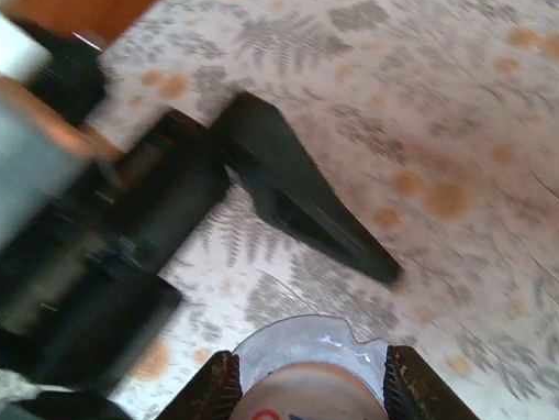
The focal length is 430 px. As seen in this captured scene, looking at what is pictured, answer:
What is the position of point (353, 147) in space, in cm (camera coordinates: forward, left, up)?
(43.0, -7.4, 6.2)

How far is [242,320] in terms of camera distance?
1.255ft

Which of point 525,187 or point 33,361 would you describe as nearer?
point 33,361

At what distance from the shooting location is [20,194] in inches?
3.03

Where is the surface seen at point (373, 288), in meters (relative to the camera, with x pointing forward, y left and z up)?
(0.361, -0.081, -0.067)

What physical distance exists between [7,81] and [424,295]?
32.8 centimetres

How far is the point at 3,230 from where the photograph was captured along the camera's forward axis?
3.03 inches

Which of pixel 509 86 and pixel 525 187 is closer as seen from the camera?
pixel 525 187

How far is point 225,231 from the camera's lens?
1.409 ft

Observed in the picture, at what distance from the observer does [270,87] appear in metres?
0.499

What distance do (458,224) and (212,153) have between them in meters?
0.280

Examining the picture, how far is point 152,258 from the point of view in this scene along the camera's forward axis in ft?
0.491

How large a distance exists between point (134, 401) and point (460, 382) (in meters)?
0.277

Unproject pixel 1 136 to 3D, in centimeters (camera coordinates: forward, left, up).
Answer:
(7.7, 4.8, 1.3)

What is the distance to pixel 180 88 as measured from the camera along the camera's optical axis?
542 millimetres

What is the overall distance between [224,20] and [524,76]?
0.373 meters

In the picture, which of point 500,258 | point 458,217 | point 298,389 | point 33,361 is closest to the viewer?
point 298,389

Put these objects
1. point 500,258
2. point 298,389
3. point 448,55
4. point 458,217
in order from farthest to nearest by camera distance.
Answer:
point 448,55 → point 458,217 → point 500,258 → point 298,389

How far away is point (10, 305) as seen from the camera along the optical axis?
0.430ft

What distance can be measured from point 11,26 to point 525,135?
406mm

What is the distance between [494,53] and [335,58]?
0.551 ft

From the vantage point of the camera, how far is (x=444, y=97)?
426 mm

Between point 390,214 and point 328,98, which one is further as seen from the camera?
point 328,98
